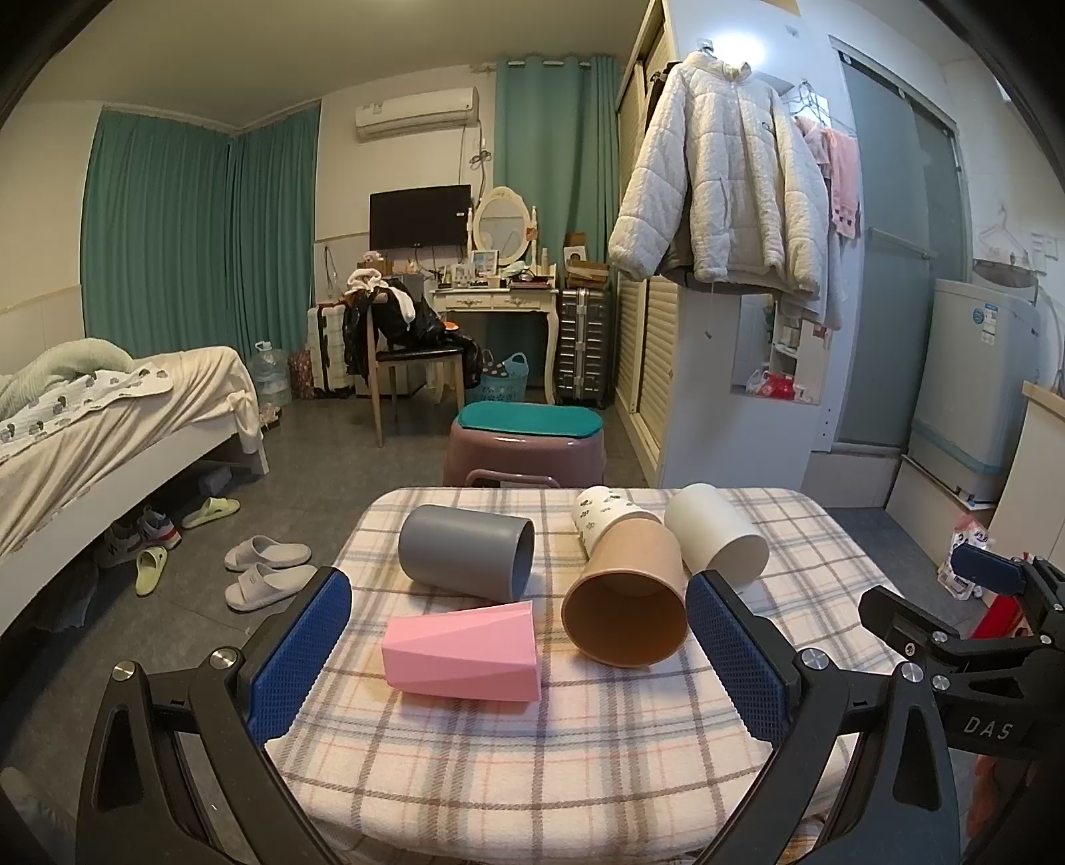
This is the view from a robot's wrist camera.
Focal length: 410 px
Operator: Measure the width of the grey cup near (466, 549) from the image. Round it.
Robot: 3 inches.
Operator: what is distance between the grey cup near (466, 549) and the teal seat near (530, 419)
Round it.
Robot: 23 inches.
Operator: Can you measure the plain white cup near (716, 542) to the plaid-covered table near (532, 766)? Round it.
Robot: 9 inches.
Operator: In three-dimensional space, how far apart are the white patterned cup near (602, 512) and the white cabinet near (733, 400)? Round it.
Robot: 43 inches.
Operator: Along its longest axis, how long is the grey cup near (466, 549)? Round it.
Robot: 5 inches.
